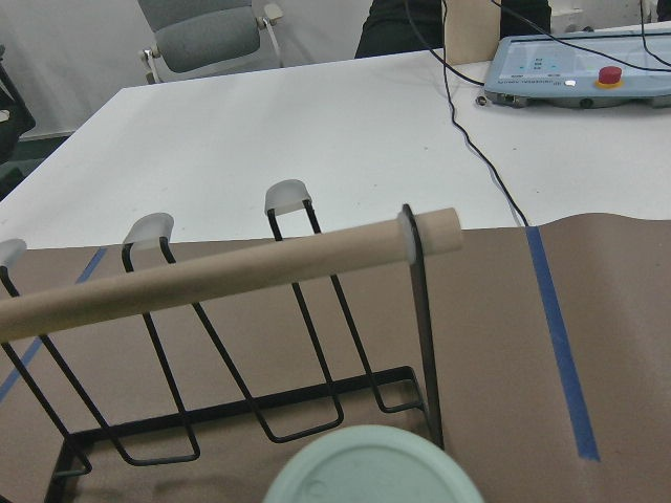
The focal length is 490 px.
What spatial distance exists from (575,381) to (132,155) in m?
0.822

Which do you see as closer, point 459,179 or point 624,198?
point 624,198

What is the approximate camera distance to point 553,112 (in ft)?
2.388

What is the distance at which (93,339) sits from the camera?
0.394 metres

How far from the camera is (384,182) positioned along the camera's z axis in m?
0.672

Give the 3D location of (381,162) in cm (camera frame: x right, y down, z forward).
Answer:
(6.6, -13.4, 71.4)

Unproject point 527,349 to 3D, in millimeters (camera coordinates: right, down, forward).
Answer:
(124, 62, 316)

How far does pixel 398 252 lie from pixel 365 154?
1.995 ft

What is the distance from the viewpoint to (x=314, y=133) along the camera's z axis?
820 mm

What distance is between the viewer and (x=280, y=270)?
0.154 metres

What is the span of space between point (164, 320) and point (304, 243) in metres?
0.280

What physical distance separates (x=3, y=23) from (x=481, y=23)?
2516 mm

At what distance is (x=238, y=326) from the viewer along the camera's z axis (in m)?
0.377

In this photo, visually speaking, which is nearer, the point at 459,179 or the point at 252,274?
the point at 252,274

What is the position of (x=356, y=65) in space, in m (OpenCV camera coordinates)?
(0.044, -0.392, 1.012)

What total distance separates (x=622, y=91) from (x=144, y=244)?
2.315ft

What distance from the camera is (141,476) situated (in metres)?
0.295

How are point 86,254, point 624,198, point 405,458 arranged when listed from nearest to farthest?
point 405,458, point 86,254, point 624,198

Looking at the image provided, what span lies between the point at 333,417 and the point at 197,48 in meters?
2.082

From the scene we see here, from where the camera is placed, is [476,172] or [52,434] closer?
[52,434]

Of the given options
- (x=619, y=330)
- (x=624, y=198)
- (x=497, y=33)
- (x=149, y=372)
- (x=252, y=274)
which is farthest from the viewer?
(x=497, y=33)

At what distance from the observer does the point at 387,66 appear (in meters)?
0.978

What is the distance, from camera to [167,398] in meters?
0.339
